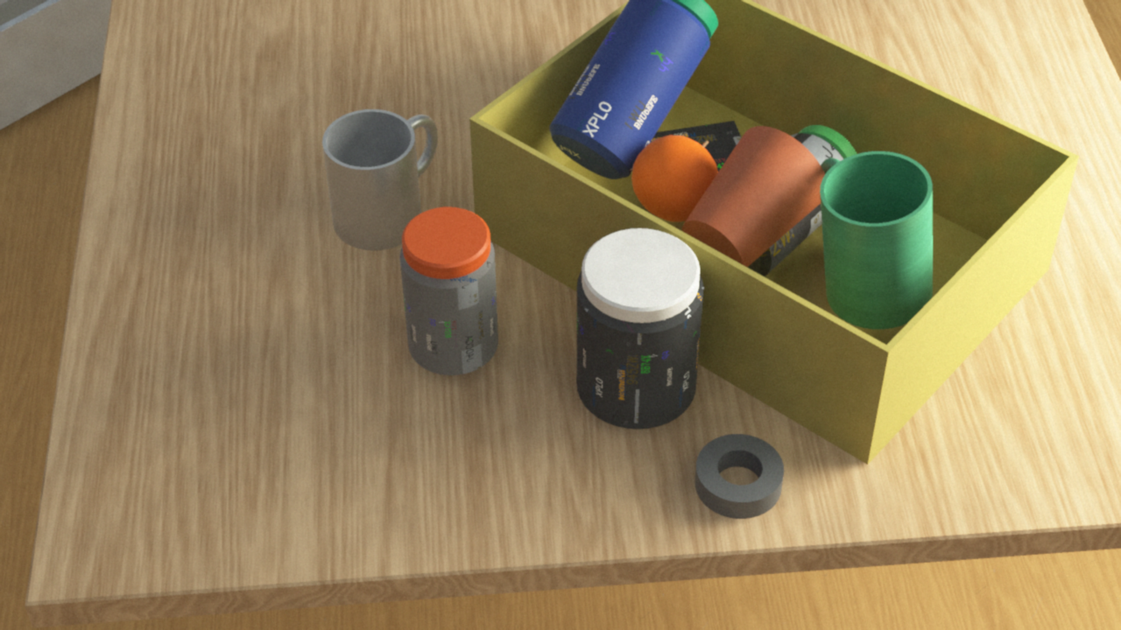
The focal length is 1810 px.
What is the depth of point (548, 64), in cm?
143.7
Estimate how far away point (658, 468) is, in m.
1.31
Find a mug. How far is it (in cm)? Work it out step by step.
Pixel: (877, 255)
Edges: (823, 240), (932, 240)
Span in pixels = 932 - 823 = 109 px
Real span ~ 7.6 cm
Distance from the camera = focal length * real span / span in pixels = 1810 * 7.6 / 109 = 126.2 cm
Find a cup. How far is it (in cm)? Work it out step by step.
Pixel: (757, 195)
Edges: (724, 255), (799, 142)
Span in pixels = sqrt((799 - 724)**2 + (255 - 142)**2) = 136 px
Real span ~ 10.1 cm
Distance from the camera = focal length * real span / span in pixels = 1810 * 10.1 / 136 = 134.4 cm
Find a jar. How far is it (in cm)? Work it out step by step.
Pixel: (632, 83)
Edges: (596, 54), (674, 102)
Span in pixels = sqrt((674 - 596)**2 + (102 - 54)**2) = 92 px
Real span ~ 7.2 cm
Distance from the camera = focal length * real span / span in pixels = 1810 * 7.2 / 92 = 141.7 cm
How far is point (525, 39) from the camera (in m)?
1.65
